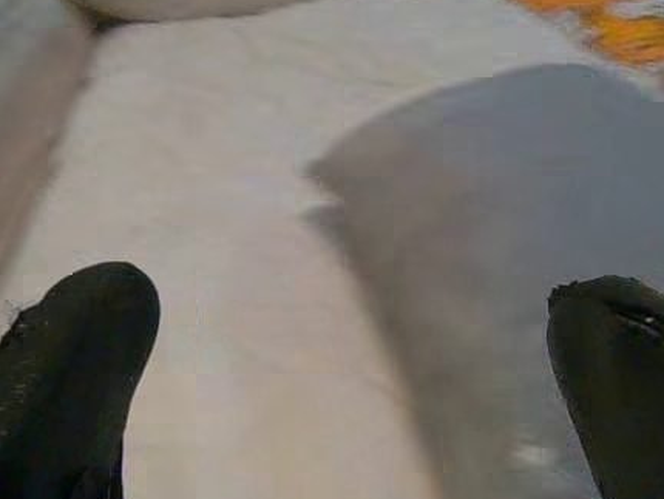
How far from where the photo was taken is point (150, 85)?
850mm

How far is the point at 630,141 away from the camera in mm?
359

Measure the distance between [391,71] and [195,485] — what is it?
0.63 metres

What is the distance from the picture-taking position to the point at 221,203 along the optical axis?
598mm

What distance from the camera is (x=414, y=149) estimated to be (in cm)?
40.3

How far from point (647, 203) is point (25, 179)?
0.58 metres

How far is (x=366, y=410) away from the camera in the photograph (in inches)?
15.26

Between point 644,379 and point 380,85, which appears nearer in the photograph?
point 644,379

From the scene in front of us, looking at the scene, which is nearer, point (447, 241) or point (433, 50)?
point (447, 241)

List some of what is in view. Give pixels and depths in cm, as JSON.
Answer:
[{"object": "pillow", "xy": [542, 218], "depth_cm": 31.4}]

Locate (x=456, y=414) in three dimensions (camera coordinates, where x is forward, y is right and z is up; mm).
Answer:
(282, 55, -73)

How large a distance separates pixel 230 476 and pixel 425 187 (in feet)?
0.65

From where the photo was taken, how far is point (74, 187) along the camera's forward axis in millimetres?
639

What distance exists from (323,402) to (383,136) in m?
0.18

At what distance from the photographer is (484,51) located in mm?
862

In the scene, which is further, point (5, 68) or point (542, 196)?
point (5, 68)

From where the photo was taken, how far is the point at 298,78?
2.757 feet

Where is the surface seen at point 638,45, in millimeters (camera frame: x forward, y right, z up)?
(806, 383, 256)
